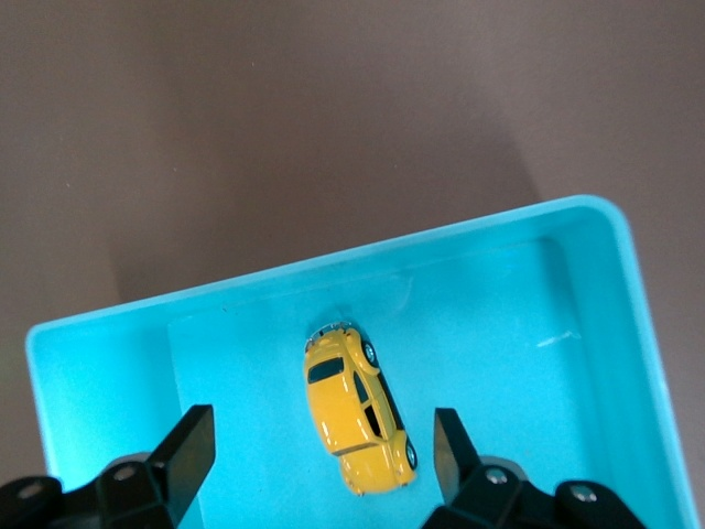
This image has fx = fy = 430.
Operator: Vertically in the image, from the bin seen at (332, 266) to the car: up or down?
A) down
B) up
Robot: A
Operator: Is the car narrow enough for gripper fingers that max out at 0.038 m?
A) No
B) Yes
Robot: A
